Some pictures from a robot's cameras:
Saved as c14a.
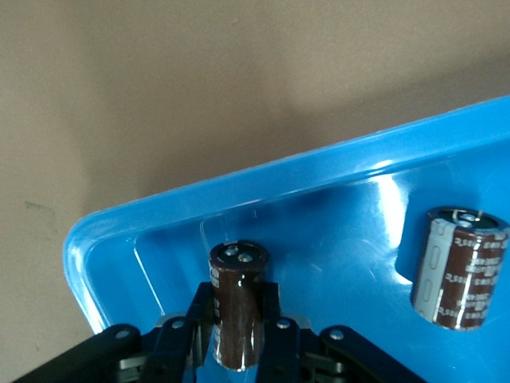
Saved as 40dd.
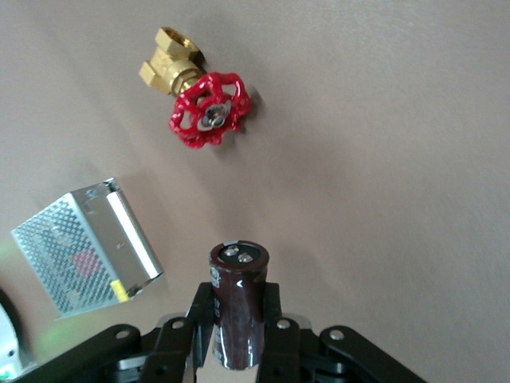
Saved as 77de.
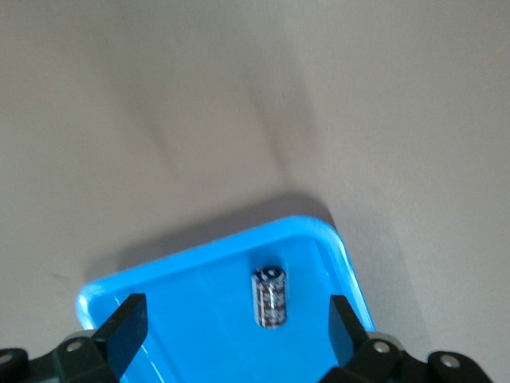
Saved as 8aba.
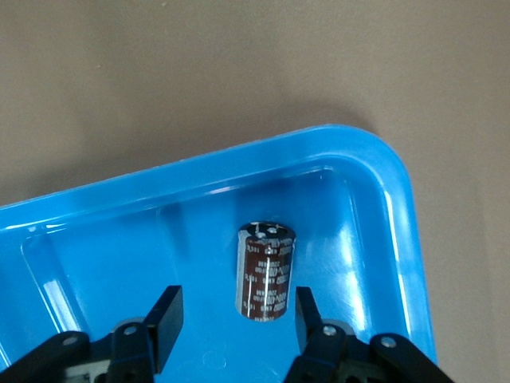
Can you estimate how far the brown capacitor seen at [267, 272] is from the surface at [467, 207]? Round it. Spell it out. Eleven centimetres
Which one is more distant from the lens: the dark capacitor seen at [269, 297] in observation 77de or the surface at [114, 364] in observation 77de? The dark capacitor seen at [269, 297] in observation 77de
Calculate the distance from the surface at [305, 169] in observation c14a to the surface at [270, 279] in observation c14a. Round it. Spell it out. Eight centimetres
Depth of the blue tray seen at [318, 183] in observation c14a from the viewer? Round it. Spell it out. Twelve centimetres
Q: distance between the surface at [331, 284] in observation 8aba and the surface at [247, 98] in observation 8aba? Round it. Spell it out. Twelve centimetres
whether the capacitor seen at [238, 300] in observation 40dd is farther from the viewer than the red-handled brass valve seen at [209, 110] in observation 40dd No
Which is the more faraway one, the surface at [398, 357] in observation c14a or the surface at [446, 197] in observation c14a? The surface at [398, 357] in observation c14a
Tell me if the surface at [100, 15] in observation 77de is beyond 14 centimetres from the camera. Yes
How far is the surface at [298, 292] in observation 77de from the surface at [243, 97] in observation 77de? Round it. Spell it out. Eighteen centimetres
